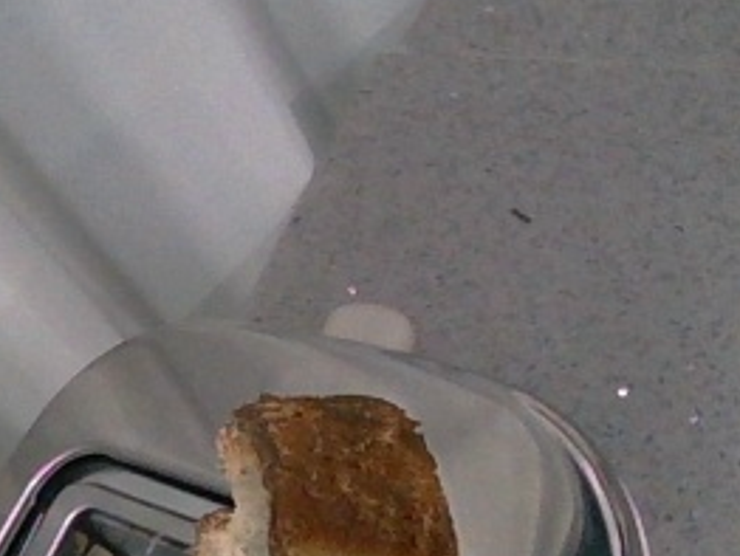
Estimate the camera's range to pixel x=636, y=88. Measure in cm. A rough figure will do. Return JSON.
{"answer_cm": 51}

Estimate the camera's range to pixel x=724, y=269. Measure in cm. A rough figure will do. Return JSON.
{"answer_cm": 44}

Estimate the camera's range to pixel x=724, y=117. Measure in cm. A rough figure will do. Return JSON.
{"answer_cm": 48}

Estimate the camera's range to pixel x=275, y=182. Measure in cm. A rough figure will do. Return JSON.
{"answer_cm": 51}

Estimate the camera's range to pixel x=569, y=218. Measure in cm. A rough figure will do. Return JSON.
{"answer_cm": 48}

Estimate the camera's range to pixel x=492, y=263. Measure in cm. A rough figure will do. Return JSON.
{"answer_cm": 48}

